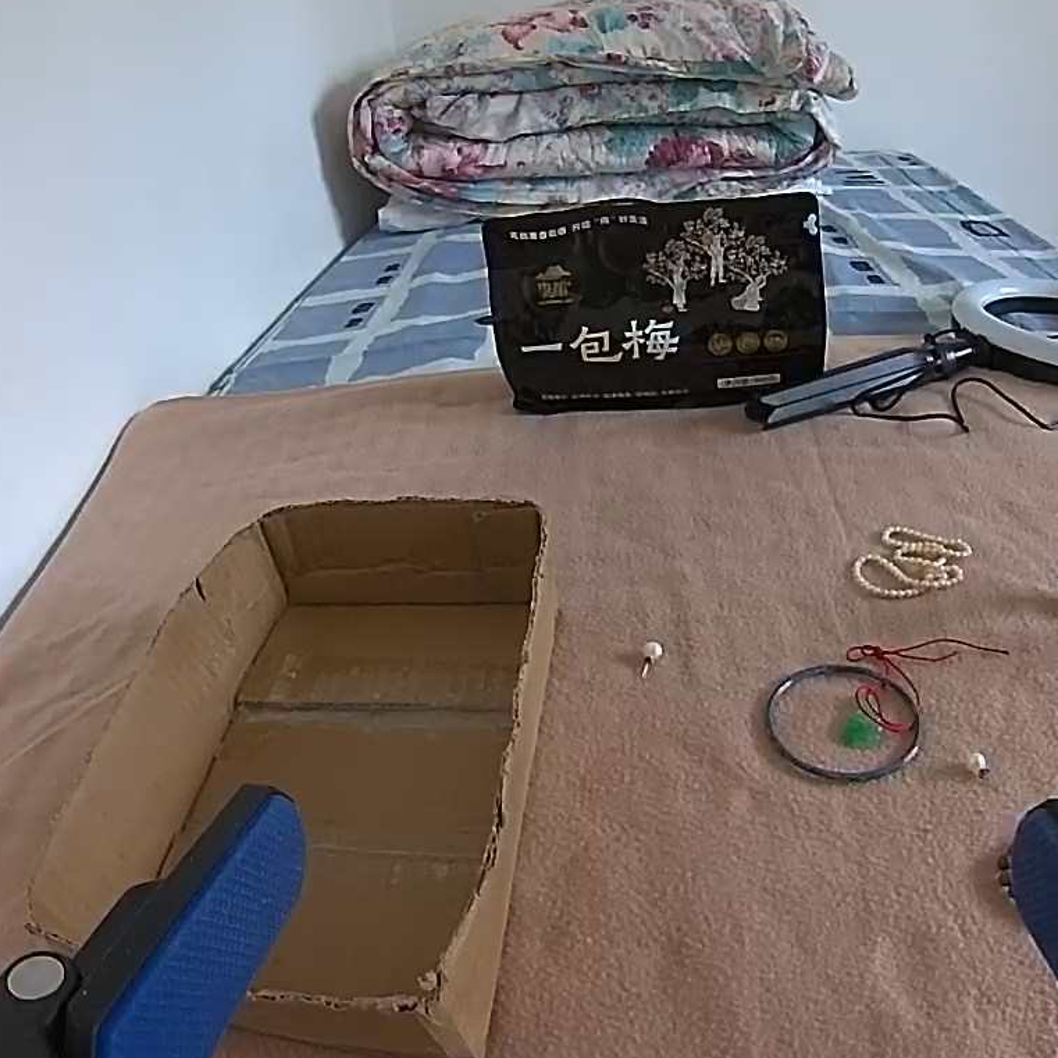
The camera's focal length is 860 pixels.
Which one is deeper in the image, the cardboard box at [356, 659] or the floral quilt at [658, 95]?
Probably the floral quilt.

Estimate the actual length of the black snack bag at [627, 302].
Maybe 23.6 centimeters.

Give me the direct distance from the floral quilt at [658, 95] to the black snack bag at [627, 302].
It comes to 72.2 centimeters.

